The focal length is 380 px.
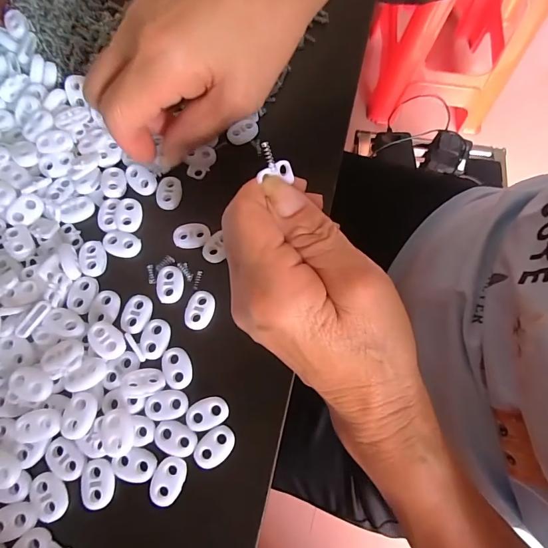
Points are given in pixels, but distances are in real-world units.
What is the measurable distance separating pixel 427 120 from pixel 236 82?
1.269 meters

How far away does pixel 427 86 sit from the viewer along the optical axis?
1.078 meters

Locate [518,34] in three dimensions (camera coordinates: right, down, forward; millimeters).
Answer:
(615, -602, 944)

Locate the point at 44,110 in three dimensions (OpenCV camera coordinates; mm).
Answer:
(-152, -108, 248)

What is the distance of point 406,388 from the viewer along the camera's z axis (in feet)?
0.525

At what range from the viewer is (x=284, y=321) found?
14.6 cm

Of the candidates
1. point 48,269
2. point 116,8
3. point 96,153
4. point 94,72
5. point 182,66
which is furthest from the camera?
point 116,8

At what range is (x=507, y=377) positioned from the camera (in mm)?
228

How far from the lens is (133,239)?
0.232 m

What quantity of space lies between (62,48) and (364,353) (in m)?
0.291

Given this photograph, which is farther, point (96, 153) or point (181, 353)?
point (96, 153)

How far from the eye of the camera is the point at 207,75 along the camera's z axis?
0.177m

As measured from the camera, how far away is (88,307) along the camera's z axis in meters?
0.218

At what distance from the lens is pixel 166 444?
19.6 cm

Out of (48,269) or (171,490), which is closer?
(171,490)

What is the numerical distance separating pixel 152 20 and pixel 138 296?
0.139 metres

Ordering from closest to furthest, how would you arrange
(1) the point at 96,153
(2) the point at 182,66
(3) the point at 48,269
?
(2) the point at 182,66
(3) the point at 48,269
(1) the point at 96,153

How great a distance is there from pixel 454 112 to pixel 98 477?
1268 mm

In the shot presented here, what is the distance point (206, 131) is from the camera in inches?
8.06

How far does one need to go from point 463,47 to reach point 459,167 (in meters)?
0.905

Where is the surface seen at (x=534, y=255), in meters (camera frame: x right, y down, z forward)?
(0.159, -0.012, 0.229)

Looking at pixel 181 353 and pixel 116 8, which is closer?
pixel 181 353

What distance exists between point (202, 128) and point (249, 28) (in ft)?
0.176
